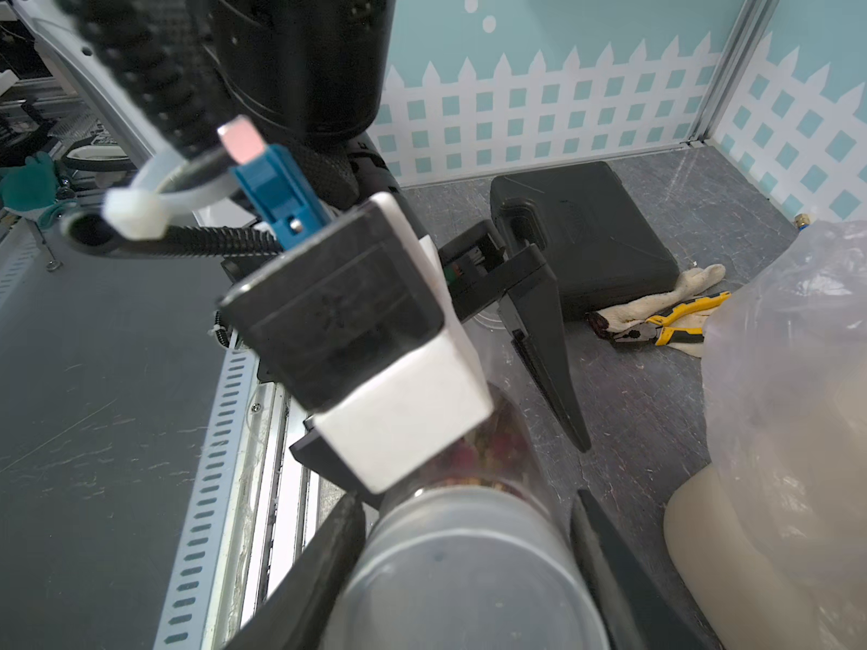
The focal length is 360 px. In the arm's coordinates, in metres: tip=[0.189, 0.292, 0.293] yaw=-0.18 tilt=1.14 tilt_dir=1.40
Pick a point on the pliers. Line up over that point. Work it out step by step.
Pliers: at (653, 330)
Going straight down, the gripper lands at: (472, 596)
Error right in the picture: about 0.217 m
Error up in the picture: about 0.245 m
Picture right, in the arm's axes = (cos(yaw), sin(yaw)) = (cos(-0.18), sin(-0.18)) = (0.984, -0.179)
Picture up, in the arm's axes = (-sin(yaw), cos(yaw)) = (0.179, 0.984)
Move = error right * picture right + error up * picture up = 0.217 * (0.984, -0.179) + 0.245 * (0.179, 0.984) = (0.257, 0.202) m
Goal = tip + move = (0.189, 0.292) + (0.257, 0.202) = (0.446, 0.494) m
Length of the move = sqrt(0.257^2 + 0.202^2) = 0.327 m
Lined up before the move (within 0.02 m)? 0.327 >= 0.02, so no
